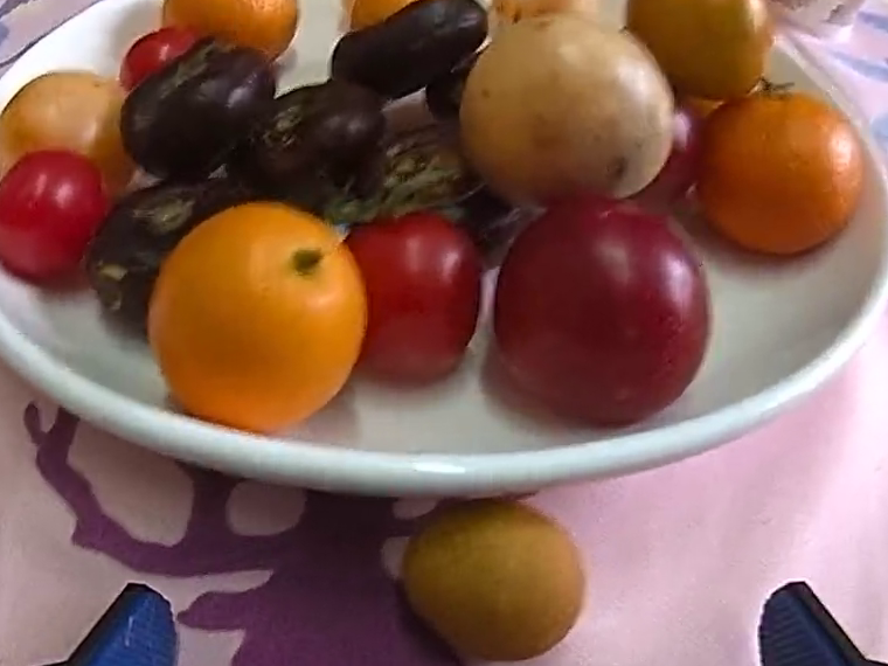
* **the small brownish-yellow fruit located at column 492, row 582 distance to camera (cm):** 10.4
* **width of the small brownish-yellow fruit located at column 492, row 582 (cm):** 2.8
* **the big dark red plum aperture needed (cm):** 4.0
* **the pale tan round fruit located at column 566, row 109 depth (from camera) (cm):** 12.1
